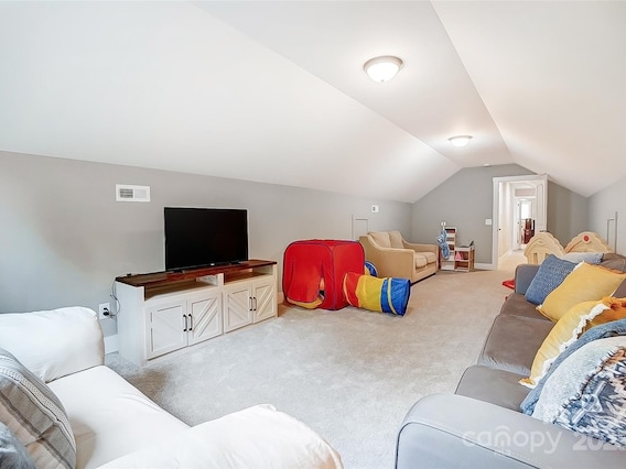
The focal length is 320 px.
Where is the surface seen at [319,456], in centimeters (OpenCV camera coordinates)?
(1, 54, 79)

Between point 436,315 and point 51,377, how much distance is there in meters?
3.73

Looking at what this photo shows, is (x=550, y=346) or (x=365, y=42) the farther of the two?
(x=365, y=42)

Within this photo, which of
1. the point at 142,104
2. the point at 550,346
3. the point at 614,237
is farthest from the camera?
the point at 614,237

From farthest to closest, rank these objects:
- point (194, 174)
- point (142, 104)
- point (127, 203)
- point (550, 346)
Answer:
1. point (194, 174)
2. point (127, 203)
3. point (142, 104)
4. point (550, 346)

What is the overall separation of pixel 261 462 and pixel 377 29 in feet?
7.58

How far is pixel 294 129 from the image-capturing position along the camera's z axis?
3429 millimetres

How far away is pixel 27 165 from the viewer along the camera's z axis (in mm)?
2376

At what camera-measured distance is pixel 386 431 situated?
1.84 meters

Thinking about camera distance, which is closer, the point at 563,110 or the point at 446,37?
the point at 446,37

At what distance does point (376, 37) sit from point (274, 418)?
2.26 meters

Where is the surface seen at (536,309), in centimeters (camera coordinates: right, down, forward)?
(172, 58, 254)

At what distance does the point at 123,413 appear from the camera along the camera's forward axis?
1.29 m

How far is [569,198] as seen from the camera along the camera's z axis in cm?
683

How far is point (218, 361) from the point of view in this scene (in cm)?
269

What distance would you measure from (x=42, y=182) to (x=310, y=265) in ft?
9.48

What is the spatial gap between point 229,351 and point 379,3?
2816mm

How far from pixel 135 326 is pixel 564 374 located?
2.80 m

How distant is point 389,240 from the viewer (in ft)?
21.6

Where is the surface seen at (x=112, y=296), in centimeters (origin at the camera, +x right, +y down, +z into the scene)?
(-182, 56, 287)

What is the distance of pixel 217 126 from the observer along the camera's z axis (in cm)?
294

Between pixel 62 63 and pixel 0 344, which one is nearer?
pixel 0 344

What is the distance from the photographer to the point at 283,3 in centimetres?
178
